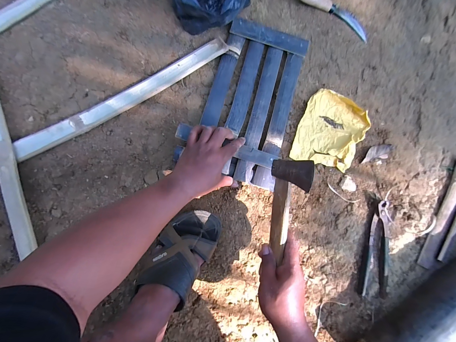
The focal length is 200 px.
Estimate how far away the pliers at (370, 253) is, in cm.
45.7
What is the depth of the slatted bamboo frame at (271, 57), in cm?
43.5
